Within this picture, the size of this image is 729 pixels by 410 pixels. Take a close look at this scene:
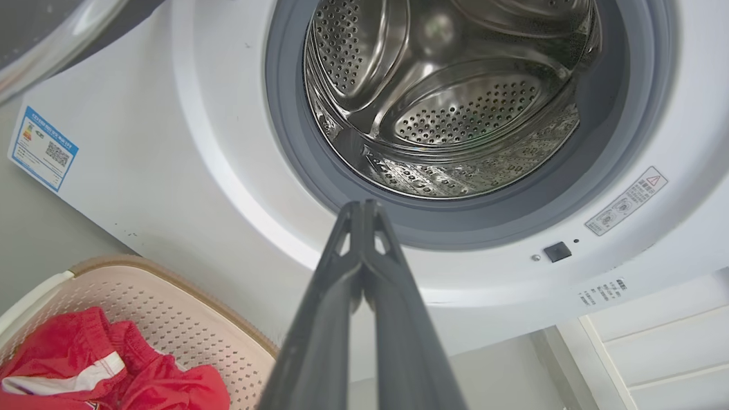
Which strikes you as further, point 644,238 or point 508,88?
point 508,88

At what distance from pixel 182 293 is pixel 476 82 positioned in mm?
608

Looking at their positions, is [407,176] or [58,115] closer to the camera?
[58,115]

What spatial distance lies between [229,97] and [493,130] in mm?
564

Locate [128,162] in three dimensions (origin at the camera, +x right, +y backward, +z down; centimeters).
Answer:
(-26.7, -38.4, -4.9)

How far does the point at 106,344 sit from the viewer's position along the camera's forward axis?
368 millimetres

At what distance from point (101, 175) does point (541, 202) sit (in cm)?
50.3

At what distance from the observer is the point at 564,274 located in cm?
38.5

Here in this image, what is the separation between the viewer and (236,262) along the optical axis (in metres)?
0.46

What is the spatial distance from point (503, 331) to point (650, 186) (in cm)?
24.5

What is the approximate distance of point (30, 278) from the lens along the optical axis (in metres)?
0.41

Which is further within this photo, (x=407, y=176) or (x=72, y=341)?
(x=407, y=176)

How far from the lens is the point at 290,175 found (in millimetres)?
382

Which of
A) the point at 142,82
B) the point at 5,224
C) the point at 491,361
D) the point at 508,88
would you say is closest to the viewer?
the point at 142,82

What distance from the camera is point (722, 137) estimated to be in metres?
0.27

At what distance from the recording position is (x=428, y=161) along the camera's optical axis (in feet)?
2.44

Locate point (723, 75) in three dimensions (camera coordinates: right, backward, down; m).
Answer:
(0.278, -0.244, -0.100)

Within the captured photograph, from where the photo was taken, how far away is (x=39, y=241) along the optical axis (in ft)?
1.42

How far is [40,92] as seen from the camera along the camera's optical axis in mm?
349

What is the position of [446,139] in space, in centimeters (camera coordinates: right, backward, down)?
(17.9, -74.1, -14.3)

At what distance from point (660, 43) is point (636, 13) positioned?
3.2cm

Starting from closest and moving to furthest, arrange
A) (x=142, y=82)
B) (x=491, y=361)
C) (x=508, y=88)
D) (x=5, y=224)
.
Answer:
(x=142, y=82)
(x=5, y=224)
(x=508, y=88)
(x=491, y=361)

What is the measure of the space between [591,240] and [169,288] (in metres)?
0.47
